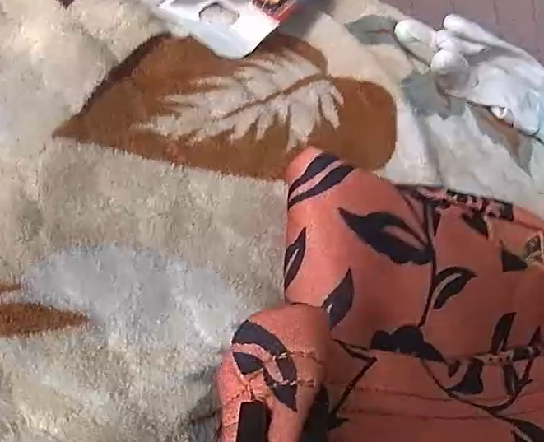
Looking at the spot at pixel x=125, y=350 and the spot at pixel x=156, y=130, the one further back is the spot at pixel x=156, y=130.
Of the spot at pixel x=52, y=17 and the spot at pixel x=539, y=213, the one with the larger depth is the spot at pixel x=539, y=213.
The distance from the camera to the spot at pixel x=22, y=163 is 7 inches.
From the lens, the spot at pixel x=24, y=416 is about 5 inches away.
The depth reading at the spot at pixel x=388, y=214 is 7 inches.
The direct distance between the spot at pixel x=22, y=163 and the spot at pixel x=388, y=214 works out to 5 inches.
